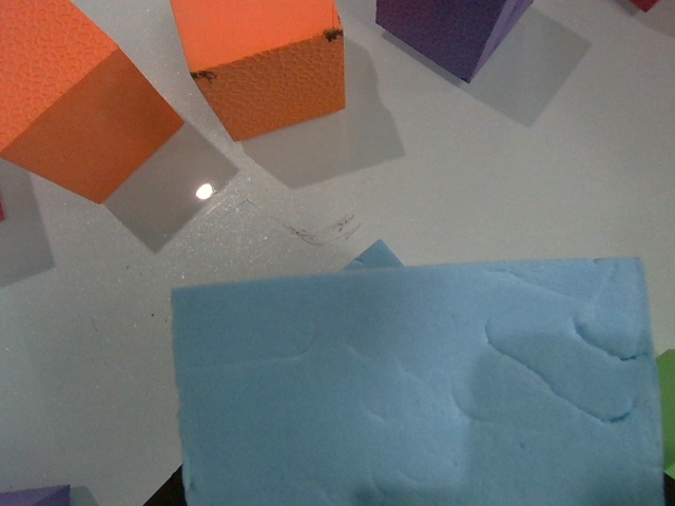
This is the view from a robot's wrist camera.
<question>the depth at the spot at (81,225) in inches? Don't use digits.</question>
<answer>Nine inches</answer>
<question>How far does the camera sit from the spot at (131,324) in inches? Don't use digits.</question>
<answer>Eight inches</answer>
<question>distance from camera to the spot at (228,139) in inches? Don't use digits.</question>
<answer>Nine inches</answer>
